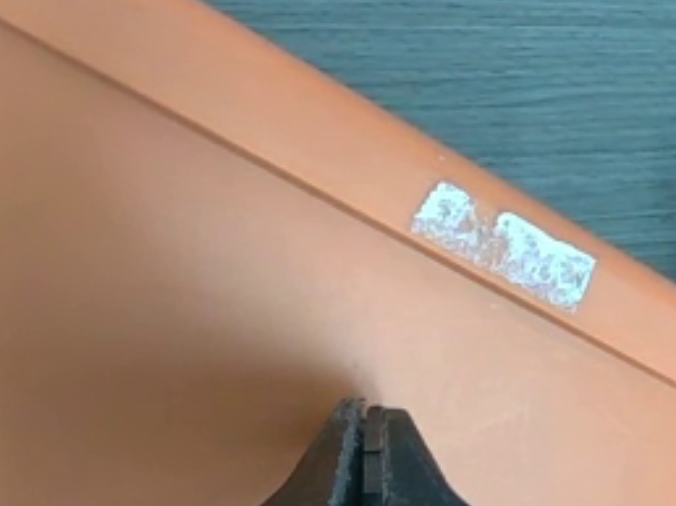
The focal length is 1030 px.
> How distant is the white sticker remnant seen at (504, 242) from the point at (472, 129)?
A: 148 millimetres
B: 85 millimetres
A: 148 millimetres
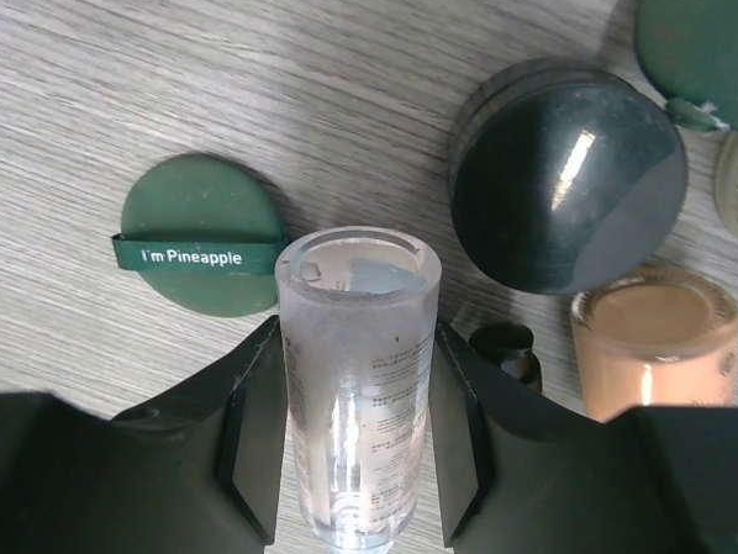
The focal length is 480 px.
> How distant is the point at (296, 235) from the dark green round disc seen at (196, 215)?
A: 5 millimetres
B: 9 millimetres
C: 16 millimetres
D: 28 millimetres
D: 28 millimetres
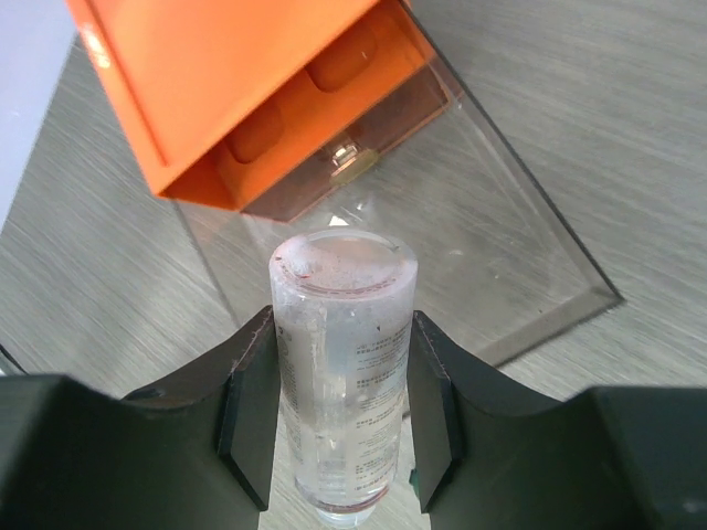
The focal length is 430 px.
> How distant is the point at (550, 294) from the orange box seen at (221, 77)?
A: 243 millimetres
B: 426 millimetres
A: 243 millimetres
